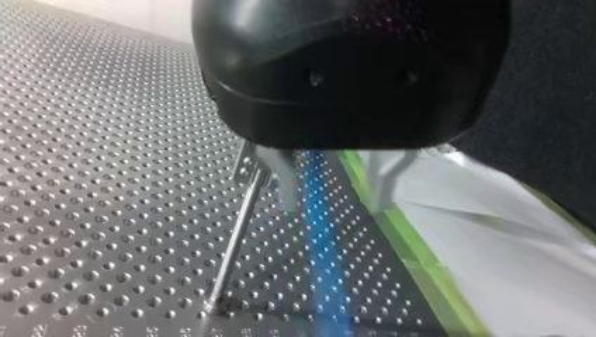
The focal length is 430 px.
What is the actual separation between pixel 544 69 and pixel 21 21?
841mm

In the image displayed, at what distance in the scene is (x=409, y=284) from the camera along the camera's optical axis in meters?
0.40

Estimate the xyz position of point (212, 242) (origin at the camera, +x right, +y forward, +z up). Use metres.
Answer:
(-0.074, 0.350, -0.050)

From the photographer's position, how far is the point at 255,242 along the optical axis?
369mm

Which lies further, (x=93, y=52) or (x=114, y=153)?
(x=93, y=52)

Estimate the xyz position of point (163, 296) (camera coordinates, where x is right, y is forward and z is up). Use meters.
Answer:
(-0.093, 0.287, -0.077)

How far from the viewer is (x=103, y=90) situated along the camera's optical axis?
519 millimetres

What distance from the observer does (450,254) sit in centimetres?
47.2

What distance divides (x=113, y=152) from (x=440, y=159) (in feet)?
1.90

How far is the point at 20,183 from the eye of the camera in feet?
1.09

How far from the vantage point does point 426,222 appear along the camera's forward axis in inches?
20.46

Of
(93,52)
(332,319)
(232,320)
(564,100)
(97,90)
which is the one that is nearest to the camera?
(232,320)

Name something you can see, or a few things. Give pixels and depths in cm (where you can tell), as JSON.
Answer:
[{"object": "blurred blue cable", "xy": [321, 238]}, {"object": "post", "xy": [235, 243], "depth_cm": 26.9}]

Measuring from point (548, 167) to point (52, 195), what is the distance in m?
0.78

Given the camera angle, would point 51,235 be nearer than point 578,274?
Yes

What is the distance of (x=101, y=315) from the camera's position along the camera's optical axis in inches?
10.27

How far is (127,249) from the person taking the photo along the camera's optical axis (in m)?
0.31

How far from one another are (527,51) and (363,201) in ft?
1.61
